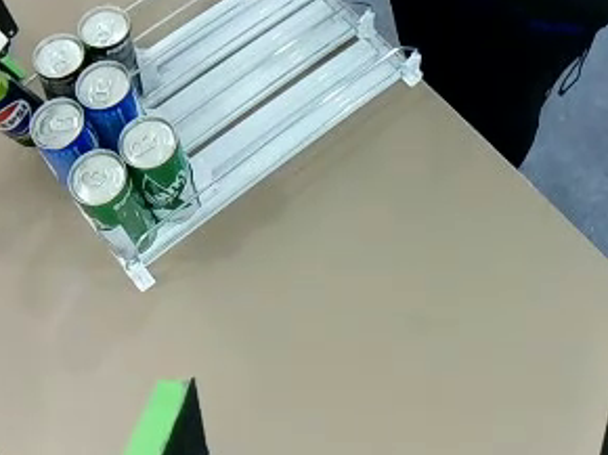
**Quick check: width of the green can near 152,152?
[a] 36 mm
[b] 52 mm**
b

